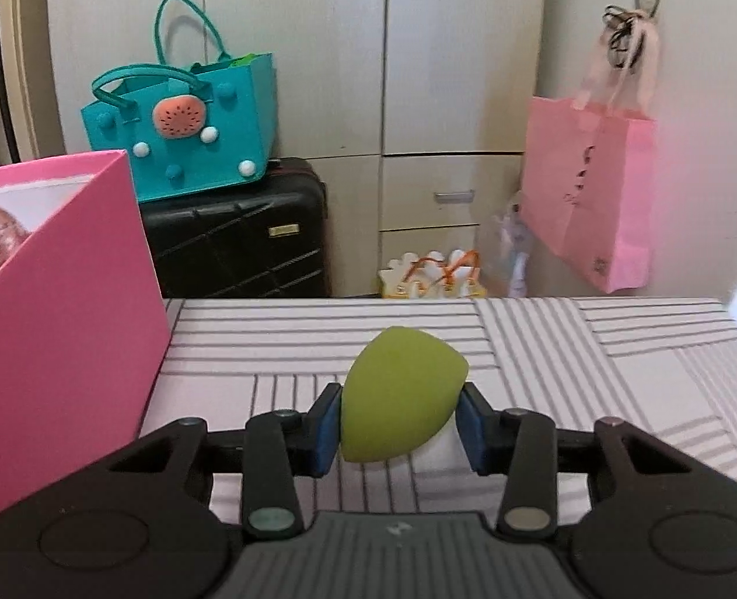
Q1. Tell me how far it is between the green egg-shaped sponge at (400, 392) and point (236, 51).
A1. approx. 81.8 cm

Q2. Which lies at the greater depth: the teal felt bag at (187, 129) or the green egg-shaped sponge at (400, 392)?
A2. the teal felt bag

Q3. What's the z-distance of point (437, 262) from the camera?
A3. approx. 105.9 cm

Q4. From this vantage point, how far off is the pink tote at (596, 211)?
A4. approx. 58.2 cm

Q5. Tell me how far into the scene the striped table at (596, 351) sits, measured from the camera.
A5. approx. 23.5 cm

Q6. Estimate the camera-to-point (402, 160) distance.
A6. approx. 92.7 cm

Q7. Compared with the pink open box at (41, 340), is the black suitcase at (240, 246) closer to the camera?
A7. no

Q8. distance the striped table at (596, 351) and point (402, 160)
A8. approx. 77.3 cm

